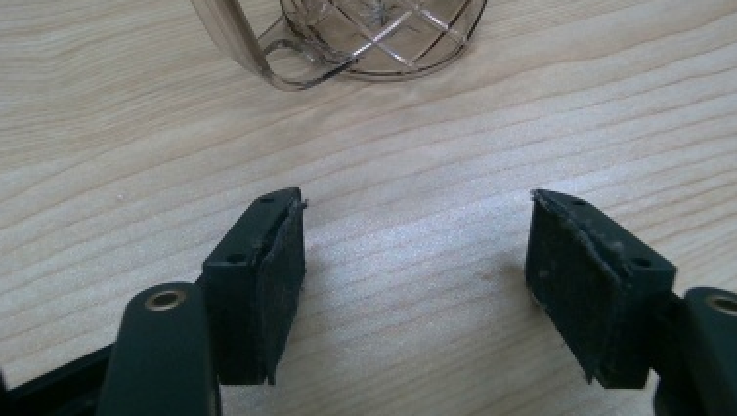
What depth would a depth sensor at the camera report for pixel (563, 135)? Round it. 5 in
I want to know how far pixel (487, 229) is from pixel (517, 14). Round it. 4 in
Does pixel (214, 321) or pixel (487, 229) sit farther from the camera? pixel (487, 229)
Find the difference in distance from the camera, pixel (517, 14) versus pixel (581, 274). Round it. 3 in
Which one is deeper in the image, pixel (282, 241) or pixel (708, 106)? pixel (708, 106)
